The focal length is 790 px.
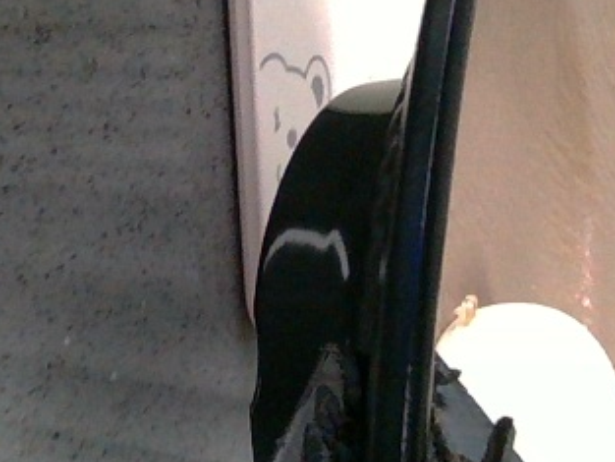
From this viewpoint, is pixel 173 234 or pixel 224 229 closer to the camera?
pixel 173 234

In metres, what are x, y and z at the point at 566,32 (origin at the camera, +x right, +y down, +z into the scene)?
(0.065, -0.050, 0.196)

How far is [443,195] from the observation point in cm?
7.8

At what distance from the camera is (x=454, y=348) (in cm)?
16.2

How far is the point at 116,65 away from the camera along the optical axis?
234 mm

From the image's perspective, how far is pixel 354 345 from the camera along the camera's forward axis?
3.70 inches

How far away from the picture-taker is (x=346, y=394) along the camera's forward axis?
0.280ft

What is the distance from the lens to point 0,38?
189 mm

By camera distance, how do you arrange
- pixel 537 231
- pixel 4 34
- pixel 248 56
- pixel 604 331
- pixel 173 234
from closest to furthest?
pixel 4 34 < pixel 537 231 < pixel 604 331 < pixel 173 234 < pixel 248 56

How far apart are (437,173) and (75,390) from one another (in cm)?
17.7

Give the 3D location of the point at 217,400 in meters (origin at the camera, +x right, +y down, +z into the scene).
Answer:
(-0.036, 0.067, 0.312)

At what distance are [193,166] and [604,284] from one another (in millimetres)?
143

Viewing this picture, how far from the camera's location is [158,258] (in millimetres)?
264

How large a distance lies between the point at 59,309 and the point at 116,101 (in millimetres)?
65

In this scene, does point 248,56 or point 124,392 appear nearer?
point 124,392

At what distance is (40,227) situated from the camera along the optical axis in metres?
0.208

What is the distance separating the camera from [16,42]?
0.194m

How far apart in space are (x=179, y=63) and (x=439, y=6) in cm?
19.8

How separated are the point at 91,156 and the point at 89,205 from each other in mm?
14

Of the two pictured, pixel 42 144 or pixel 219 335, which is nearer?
pixel 42 144

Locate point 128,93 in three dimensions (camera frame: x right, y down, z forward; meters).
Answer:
(-0.056, -0.043, 0.241)

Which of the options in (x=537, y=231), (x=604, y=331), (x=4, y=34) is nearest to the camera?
(x=4, y=34)

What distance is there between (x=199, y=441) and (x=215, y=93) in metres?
0.132
